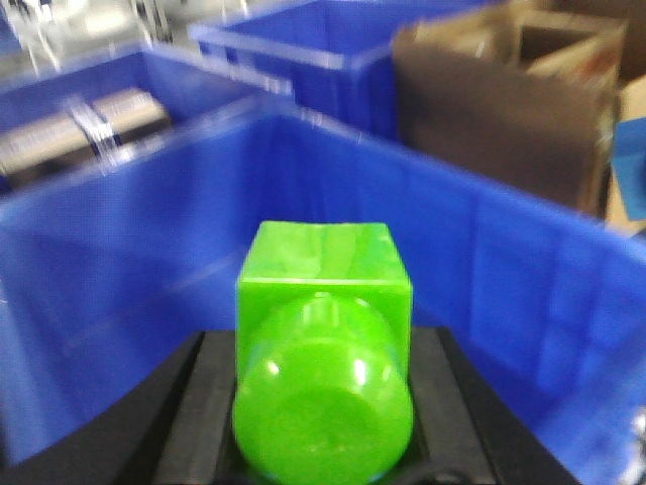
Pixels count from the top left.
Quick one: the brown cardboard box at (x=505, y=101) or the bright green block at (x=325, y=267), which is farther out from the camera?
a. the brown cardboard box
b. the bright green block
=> a
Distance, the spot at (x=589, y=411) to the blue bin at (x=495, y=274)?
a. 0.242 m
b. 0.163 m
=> b
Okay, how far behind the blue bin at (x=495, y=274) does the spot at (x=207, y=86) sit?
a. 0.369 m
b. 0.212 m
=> a
